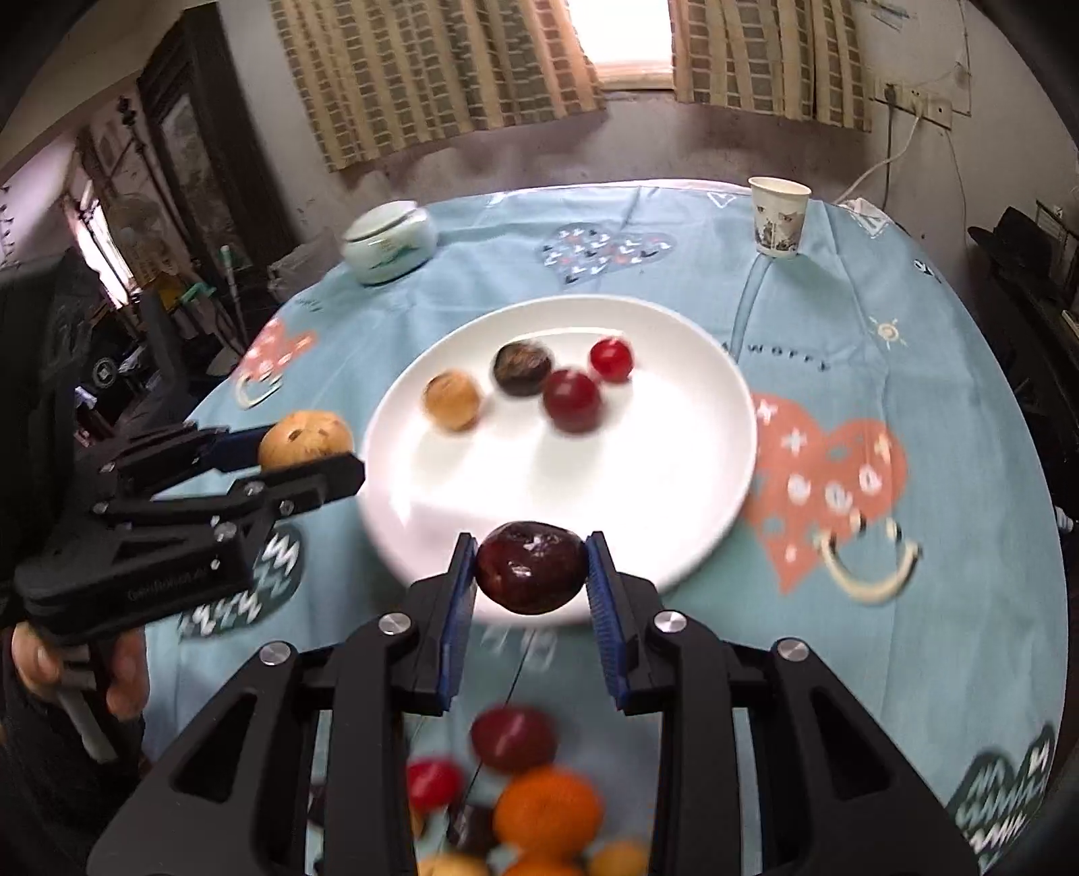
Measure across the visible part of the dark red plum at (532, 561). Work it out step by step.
Real size: about 2.7 cm
Endpoints: (532, 521), (532, 615)
Size in pixels = 615 - 521 = 94 px
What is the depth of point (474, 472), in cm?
27.4
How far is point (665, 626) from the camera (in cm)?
7.6
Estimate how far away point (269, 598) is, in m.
0.246
